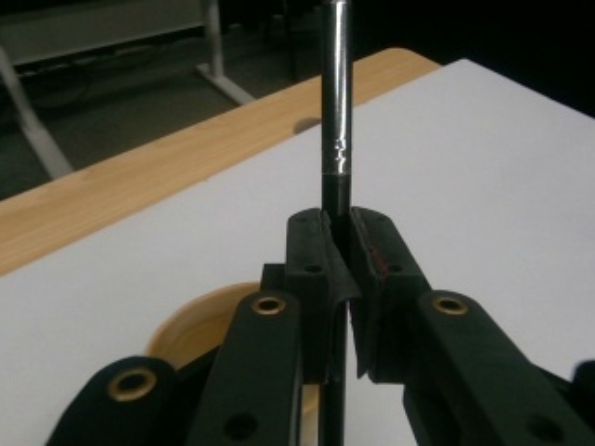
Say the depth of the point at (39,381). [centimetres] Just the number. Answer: 22.0
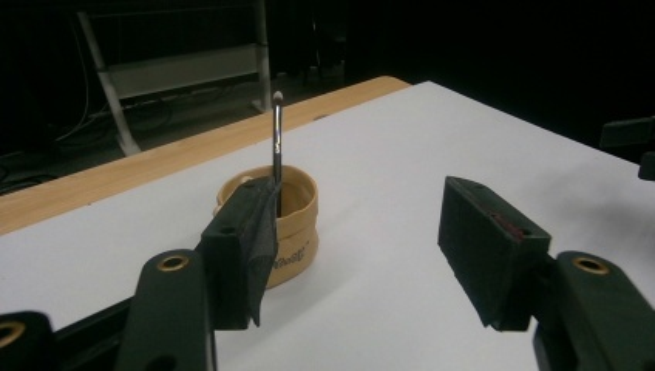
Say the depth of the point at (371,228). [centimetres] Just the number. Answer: 34.7
